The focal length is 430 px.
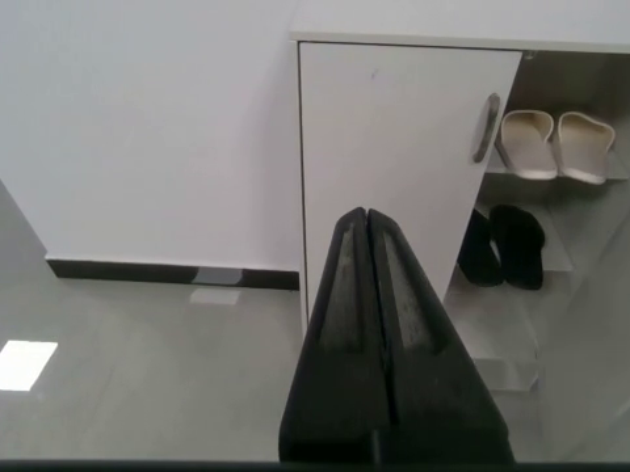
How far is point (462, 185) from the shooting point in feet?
1.992

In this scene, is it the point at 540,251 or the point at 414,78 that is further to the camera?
the point at 540,251

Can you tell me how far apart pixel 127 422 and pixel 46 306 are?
39.6cm

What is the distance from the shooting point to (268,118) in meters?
0.795

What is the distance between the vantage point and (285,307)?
1.075 meters

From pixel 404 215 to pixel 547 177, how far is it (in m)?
0.211

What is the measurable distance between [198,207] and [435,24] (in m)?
0.629

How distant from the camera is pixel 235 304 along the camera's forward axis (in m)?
1.081

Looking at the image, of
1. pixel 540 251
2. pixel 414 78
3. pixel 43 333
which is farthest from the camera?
pixel 43 333

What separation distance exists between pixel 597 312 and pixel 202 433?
0.789 m

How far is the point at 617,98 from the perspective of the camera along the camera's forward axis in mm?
673

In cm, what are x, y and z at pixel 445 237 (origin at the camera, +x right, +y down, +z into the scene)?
(20.7, 0.3, 67.2)

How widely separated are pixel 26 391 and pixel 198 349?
0.375 metres

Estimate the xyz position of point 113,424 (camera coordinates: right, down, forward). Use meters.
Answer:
(-0.423, 0.397, 0.911)

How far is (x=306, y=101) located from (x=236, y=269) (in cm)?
62.4

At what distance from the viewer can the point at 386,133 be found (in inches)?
22.17

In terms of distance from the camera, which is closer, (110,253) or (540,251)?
(540,251)

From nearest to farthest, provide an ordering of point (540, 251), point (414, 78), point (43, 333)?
point (414, 78), point (540, 251), point (43, 333)

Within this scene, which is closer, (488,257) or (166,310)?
(488,257)

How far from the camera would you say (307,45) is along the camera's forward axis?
0.496 meters

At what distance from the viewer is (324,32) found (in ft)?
1.593

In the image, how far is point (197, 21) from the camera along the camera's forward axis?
0.687 metres

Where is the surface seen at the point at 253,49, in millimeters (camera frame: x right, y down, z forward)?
(-99, -306, 710)
